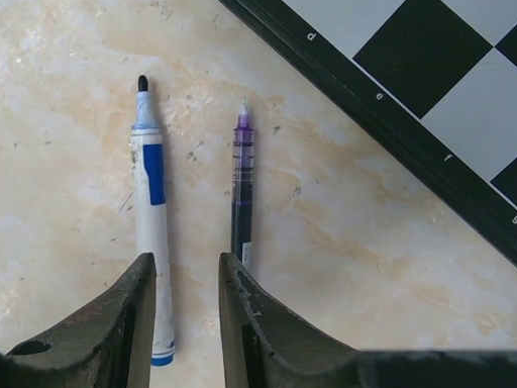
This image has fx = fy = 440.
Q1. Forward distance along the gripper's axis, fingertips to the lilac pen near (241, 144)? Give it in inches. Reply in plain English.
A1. Looking down the gripper's axis, the fingertips are behind the lilac pen near (241, 144) by 2.6in.

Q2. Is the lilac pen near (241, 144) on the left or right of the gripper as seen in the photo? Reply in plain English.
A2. The lateral correction needed for the lilac pen near (241, 144) is to the right.

